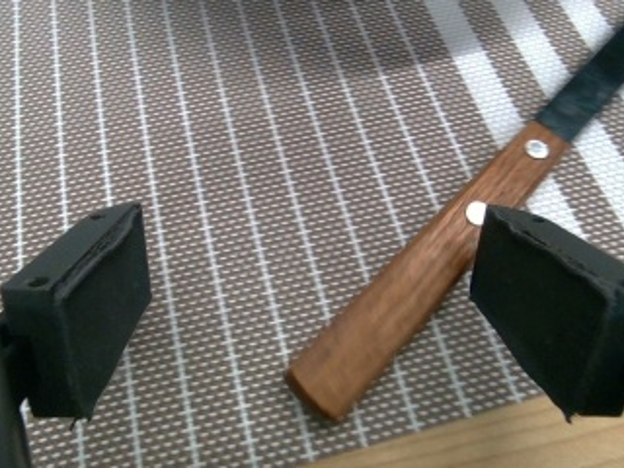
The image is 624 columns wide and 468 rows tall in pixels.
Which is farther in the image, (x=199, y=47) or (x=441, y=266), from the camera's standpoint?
(x=199, y=47)

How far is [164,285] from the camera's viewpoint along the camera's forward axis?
109 millimetres

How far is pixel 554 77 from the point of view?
140 mm

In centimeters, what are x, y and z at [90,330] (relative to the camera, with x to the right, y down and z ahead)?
(-3.7, 1.6, 6.9)

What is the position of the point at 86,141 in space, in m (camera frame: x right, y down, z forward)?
(-0.068, -0.028, 0.123)

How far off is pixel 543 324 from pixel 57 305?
0.266ft

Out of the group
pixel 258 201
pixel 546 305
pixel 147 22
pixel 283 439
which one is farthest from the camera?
pixel 147 22

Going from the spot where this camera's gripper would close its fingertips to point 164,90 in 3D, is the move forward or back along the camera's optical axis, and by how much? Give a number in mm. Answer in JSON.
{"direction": "forward", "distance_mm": 19}

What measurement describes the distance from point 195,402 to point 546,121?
0.418ft

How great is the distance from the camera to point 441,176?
125 millimetres

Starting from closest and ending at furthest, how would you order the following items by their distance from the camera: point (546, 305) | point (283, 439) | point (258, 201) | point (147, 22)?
point (546, 305)
point (283, 439)
point (258, 201)
point (147, 22)

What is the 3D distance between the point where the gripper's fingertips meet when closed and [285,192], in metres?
0.019

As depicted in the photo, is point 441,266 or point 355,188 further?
point 355,188

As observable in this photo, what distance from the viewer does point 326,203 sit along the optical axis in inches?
4.71

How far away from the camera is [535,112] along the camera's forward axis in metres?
0.135

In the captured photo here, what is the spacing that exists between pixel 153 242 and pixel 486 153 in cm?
10.0

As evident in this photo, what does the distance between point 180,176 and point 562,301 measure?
0.319ft

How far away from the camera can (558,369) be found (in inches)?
2.92

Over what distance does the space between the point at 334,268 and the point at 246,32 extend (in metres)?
0.087

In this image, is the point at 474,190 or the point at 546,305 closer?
the point at 546,305

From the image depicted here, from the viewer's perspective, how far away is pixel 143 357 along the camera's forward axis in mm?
102

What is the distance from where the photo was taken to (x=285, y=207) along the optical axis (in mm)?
118

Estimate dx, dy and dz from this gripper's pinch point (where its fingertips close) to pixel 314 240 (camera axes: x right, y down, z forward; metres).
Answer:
(-0.002, 0.000, 0.003)

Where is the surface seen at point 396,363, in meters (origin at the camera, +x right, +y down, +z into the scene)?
(0.021, 0.032, 0.105)

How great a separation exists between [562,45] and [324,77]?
3.17 inches

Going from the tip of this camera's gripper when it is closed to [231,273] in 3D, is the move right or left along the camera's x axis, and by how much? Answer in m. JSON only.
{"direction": "left", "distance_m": 0.024}

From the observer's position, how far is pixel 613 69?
0.463ft
